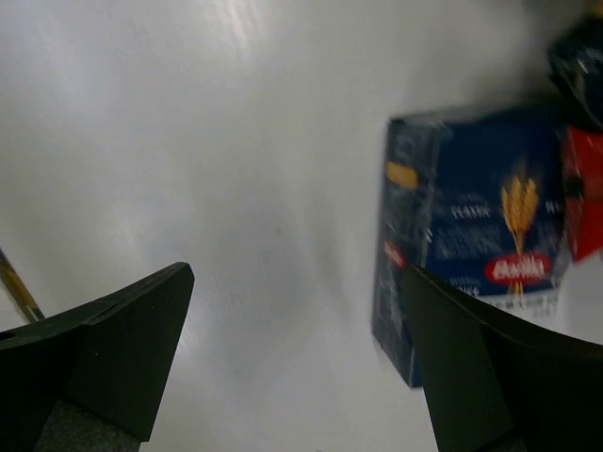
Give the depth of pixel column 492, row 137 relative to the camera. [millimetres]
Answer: 232mm.
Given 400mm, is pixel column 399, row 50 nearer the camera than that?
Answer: Yes.
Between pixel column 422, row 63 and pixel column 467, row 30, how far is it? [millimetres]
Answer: 41mm.
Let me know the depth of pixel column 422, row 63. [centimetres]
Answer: 27.6cm.
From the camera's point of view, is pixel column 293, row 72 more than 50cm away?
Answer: No.
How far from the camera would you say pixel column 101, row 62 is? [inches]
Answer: 9.4in.
